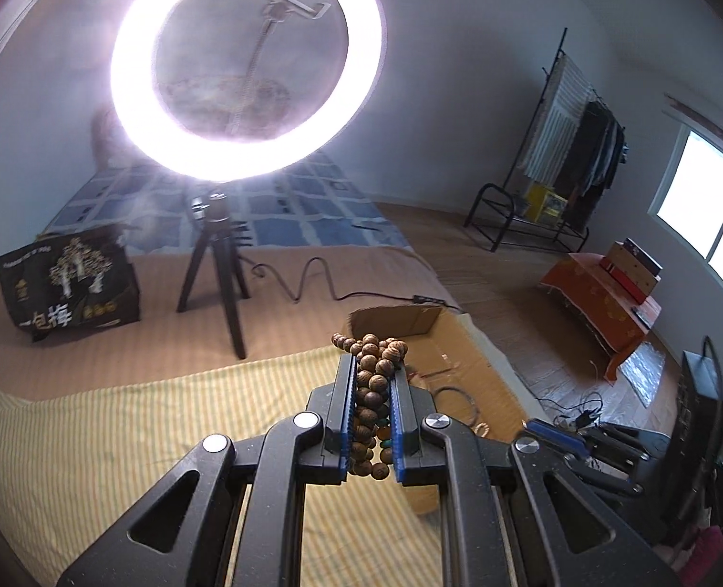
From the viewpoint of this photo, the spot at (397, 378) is 10 centimetres away.
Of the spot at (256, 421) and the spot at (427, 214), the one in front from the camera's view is the spot at (256, 421).
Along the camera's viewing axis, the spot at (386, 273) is 59 centimetres out.
